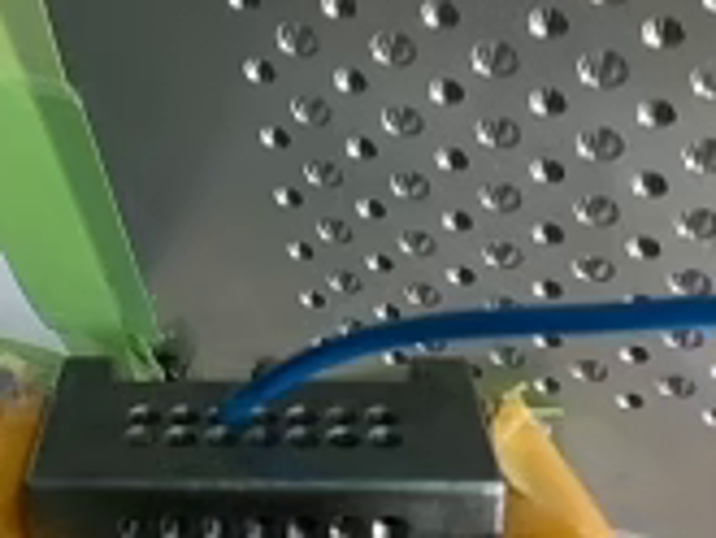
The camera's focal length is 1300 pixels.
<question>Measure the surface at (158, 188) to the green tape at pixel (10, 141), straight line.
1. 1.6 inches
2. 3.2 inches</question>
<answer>1. 1.6 inches</answer>
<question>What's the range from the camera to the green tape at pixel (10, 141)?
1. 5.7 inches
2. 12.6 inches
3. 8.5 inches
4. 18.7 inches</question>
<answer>2. 12.6 inches</answer>
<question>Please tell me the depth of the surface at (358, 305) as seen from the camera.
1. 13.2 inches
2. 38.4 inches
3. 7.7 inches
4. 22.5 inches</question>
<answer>1. 13.2 inches</answer>
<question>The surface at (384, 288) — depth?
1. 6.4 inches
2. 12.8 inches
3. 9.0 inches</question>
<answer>2. 12.8 inches</answer>
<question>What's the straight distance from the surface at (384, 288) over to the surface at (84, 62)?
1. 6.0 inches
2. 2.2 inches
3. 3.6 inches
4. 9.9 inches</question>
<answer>3. 3.6 inches</answer>
